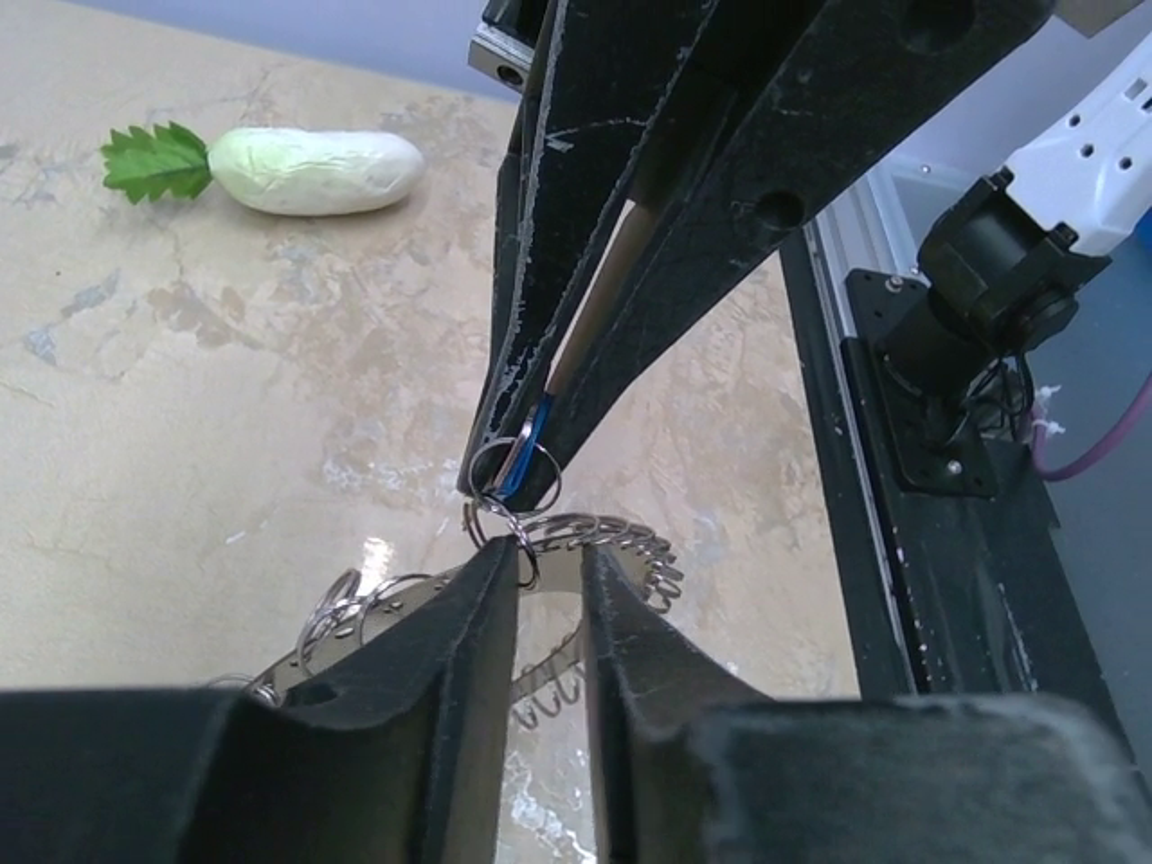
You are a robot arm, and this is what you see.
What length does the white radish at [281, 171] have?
About 12.9cm.
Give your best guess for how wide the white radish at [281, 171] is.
Just about 5.0cm.
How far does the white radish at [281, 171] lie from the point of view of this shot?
Roughly 42.4cm.
